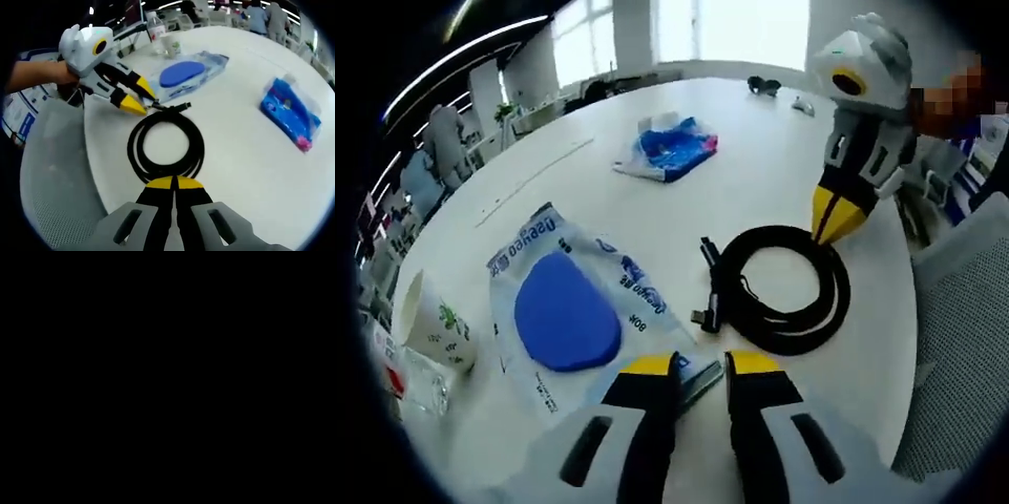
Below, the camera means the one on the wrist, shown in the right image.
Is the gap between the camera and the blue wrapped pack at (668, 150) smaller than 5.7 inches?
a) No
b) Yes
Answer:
a) No
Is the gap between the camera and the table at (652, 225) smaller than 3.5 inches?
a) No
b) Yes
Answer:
a) No
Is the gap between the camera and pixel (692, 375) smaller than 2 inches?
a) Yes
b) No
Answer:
b) No
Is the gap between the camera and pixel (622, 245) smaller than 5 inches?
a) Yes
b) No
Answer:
b) No
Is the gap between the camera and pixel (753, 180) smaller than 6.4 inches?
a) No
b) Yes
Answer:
a) No
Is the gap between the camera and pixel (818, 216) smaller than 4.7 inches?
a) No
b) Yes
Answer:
a) No
